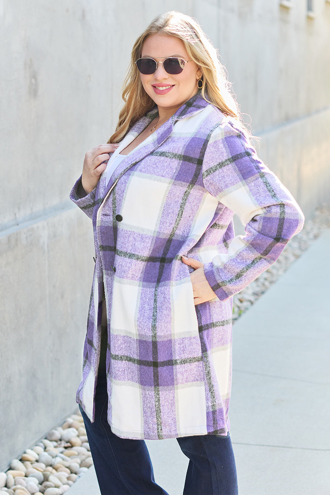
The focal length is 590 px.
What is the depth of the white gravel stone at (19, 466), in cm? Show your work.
Endpoints: (10, 465), (26, 468)
Real size ~ 8.4 cm
Size in the image = sqrt((26 - 10)**2 + (468 - 465)**2) = 16 px
Depth = focal length * real size / size in the image = 590 * 8.4 / 16 = 309.8 cm
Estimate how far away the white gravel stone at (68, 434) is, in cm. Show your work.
Endpoints: (61, 434), (78, 434)
Real size ~ 9.6 cm
Size in the image = 78 - 61 = 17 px
Depth = focal length * real size / size in the image = 590 * 9.6 / 17 = 333.2 cm
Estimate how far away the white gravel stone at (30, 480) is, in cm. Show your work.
Endpoints: (25, 478), (38, 488)
Real size ~ 7.9 cm
Size in the image = sqrt((38 - 25)**2 + (488 - 478)**2) = 16 px
Depth = focal length * real size / size in the image = 590 * 7.9 / 16 = 291.3 cm
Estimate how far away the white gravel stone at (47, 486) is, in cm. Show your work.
Endpoints: (40, 491), (53, 483)
Real size ~ 7.6 cm
Size in the image = sqrt((53 - 40)**2 + (491 - 483)**2) = 15 px
Depth = focal length * real size / size in the image = 590 * 7.6 / 15 = 298.9 cm
